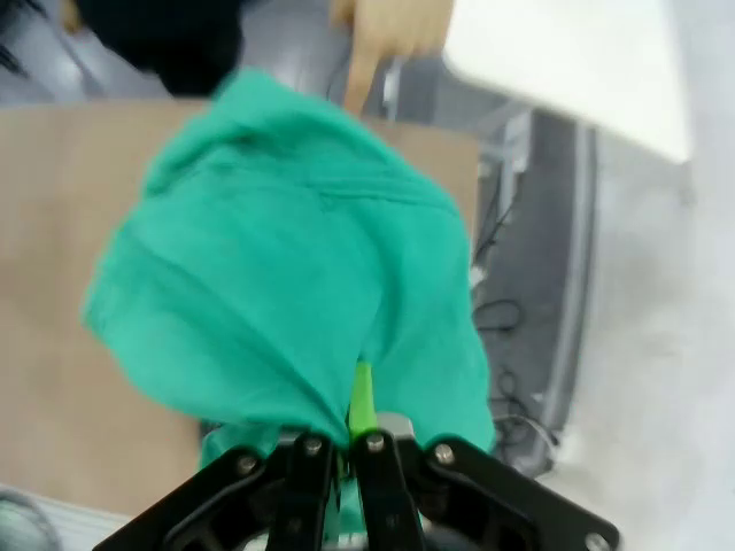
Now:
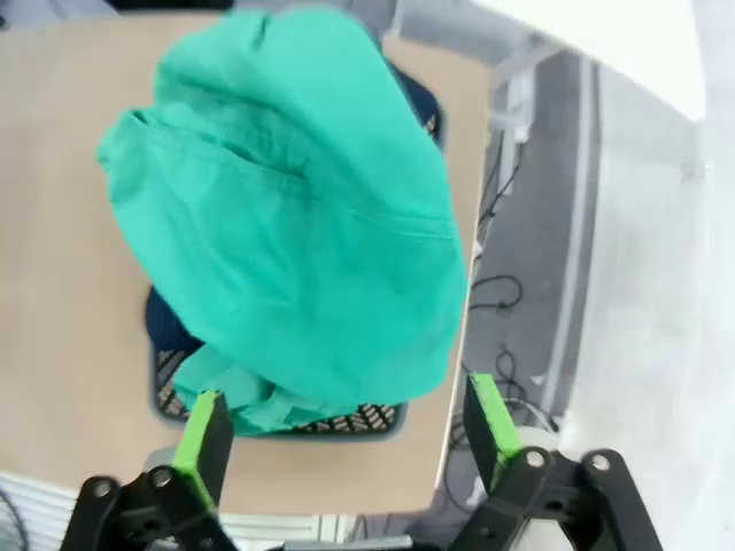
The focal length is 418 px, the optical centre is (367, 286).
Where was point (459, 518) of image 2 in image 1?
hidden
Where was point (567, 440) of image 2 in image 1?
[568, 452]
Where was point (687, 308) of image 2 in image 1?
[679, 330]
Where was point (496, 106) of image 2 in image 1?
[496, 136]
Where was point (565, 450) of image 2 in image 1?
[564, 461]
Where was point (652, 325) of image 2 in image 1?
[646, 346]
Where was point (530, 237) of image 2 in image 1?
[529, 262]
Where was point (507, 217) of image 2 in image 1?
[507, 244]
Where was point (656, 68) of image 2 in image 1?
[642, 117]
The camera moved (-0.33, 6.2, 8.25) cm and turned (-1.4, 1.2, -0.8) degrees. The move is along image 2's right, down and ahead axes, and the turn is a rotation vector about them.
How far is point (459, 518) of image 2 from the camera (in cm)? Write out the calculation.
In image 1: hidden, so can't triangulate
Depth ≈ 156.6 cm
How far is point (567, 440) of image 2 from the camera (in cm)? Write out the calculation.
In image 1: (568, 452)
Lens distortion: too large to triangulate
Depth ≈ 146.6 cm
